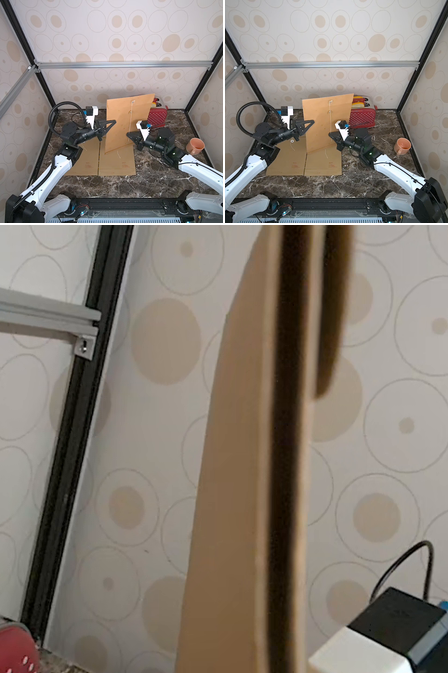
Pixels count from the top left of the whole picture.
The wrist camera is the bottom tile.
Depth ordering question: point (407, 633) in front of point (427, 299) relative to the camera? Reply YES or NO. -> YES
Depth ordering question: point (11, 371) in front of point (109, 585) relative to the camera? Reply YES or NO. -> YES
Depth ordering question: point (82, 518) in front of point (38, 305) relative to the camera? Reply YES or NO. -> NO
